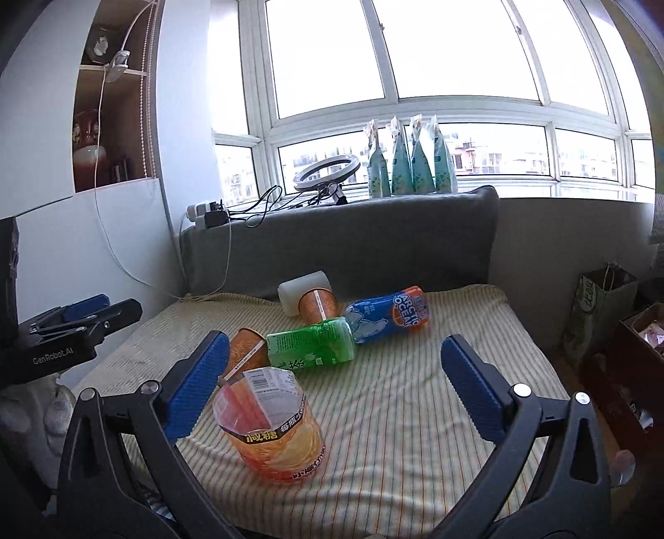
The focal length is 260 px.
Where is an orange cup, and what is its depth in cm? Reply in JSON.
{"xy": [319, 306], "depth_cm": 41.1}
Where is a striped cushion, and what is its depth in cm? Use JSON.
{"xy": [406, 450], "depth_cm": 19.5}
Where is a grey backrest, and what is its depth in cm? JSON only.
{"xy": [379, 246], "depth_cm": 53.6}
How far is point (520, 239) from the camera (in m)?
0.457
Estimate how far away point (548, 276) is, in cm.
45.9
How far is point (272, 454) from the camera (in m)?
0.153
